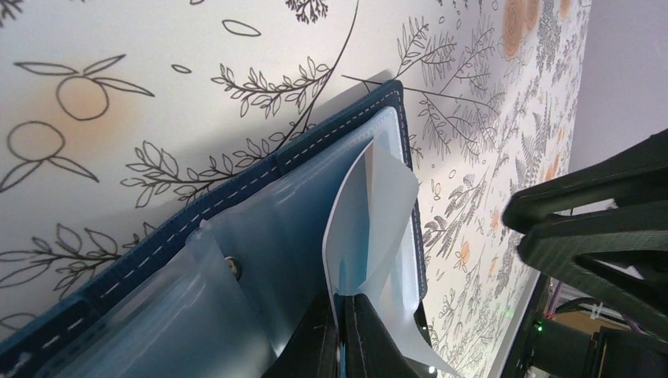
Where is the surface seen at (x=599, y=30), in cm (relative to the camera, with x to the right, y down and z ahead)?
(36.3, -21.7, 46.3)

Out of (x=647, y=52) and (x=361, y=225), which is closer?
(x=361, y=225)

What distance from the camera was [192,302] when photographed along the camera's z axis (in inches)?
2.68

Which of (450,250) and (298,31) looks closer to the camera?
(298,31)

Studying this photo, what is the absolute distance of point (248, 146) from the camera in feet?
0.25

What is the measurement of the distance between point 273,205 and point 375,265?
0.06 m

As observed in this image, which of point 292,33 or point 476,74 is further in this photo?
point 476,74

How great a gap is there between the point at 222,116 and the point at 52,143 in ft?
0.10

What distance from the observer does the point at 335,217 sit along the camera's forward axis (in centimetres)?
9.6

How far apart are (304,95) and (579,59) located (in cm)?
45.6

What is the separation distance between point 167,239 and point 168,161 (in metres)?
0.01

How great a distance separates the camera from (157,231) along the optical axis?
64 mm

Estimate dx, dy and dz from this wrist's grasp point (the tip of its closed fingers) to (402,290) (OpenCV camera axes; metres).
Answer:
(0.027, 0.010, 0.052)

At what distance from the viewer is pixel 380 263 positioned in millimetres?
125

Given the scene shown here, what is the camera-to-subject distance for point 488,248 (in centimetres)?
24.7

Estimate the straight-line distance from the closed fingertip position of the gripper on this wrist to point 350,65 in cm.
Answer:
7.0

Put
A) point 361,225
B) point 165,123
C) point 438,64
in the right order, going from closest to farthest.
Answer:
point 165,123 < point 361,225 < point 438,64

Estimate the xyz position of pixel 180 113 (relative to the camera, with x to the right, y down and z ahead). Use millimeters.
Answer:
(-29, -14, 64)

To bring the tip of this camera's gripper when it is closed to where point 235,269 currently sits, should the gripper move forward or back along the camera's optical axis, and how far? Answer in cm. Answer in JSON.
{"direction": "back", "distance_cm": 1.9}

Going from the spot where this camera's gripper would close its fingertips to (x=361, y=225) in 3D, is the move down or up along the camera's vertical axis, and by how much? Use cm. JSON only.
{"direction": "up", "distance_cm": 2.2}

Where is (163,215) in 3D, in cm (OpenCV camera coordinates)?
(-3.3, 0.5, 6.5)

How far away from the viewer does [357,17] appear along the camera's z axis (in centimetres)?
9.7

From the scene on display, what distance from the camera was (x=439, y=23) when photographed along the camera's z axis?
0.439 feet

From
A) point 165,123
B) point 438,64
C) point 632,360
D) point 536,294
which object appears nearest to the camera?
point 165,123

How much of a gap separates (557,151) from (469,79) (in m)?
0.31

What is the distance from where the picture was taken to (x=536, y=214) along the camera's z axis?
0.12m
